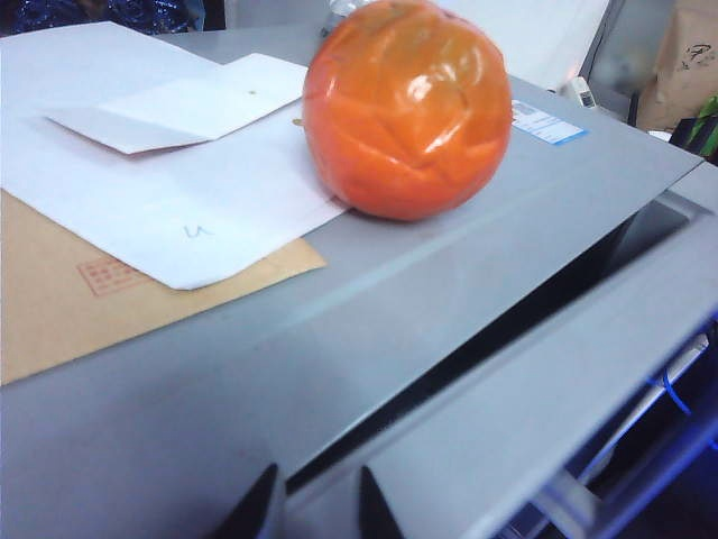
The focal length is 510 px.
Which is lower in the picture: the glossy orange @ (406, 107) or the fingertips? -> The fingertips.
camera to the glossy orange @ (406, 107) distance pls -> 15.4 centimeters.
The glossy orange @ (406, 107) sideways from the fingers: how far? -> Right by 2.0 centimeters.
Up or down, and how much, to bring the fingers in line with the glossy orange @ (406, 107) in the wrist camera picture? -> Up by 4.8 centimeters.
